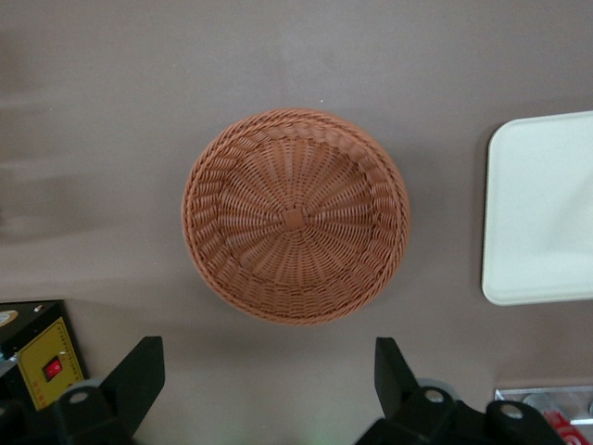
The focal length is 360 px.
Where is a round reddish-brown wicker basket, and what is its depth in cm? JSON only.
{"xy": [295, 212], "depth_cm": 49.8}
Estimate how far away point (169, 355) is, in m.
0.607
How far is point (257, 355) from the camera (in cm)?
59.7
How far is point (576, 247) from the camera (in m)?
0.506
